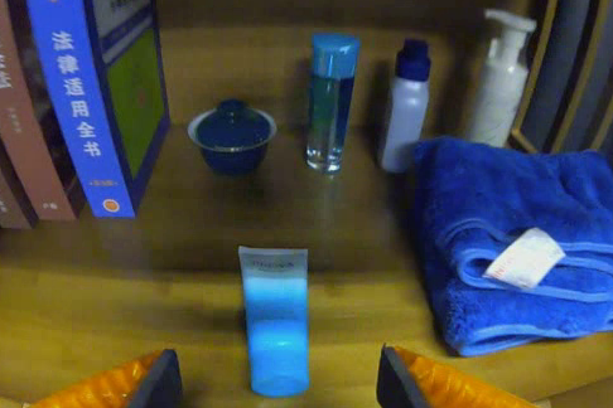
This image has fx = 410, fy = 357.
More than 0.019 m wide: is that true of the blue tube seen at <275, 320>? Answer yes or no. yes
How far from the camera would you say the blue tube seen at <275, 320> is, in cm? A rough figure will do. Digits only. 22
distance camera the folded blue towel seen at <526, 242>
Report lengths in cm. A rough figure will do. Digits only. 21
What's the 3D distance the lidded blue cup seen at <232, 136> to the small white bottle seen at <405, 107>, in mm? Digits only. 148
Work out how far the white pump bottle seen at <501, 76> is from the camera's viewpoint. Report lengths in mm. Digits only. 312
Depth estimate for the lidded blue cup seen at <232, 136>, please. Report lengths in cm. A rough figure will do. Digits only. 34
